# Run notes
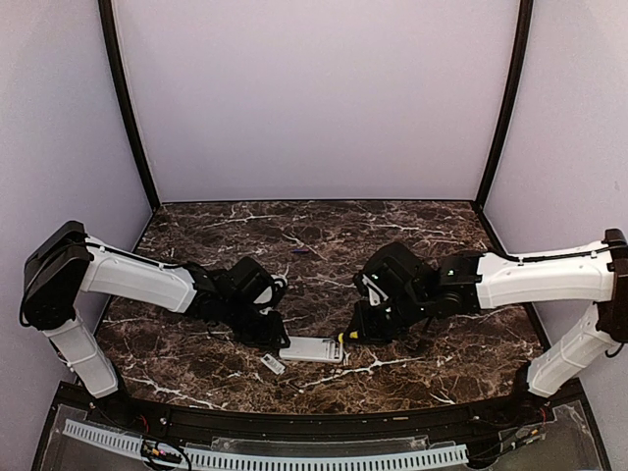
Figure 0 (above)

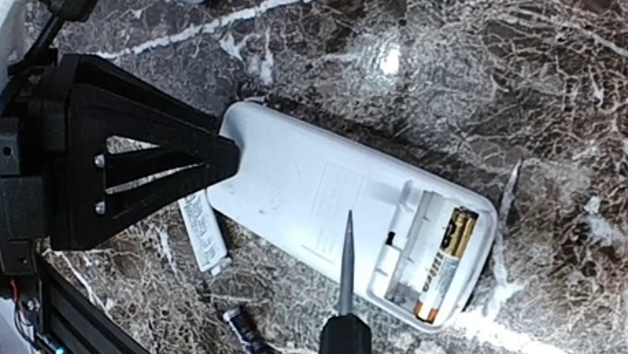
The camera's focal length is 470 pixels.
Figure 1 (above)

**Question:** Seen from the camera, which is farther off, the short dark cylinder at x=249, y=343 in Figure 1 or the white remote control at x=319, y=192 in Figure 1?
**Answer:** The short dark cylinder.

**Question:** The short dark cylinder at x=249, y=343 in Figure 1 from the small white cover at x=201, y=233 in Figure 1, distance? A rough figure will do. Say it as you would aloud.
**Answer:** Six centimetres.

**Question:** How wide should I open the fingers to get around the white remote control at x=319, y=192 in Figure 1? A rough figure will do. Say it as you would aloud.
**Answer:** Five centimetres.

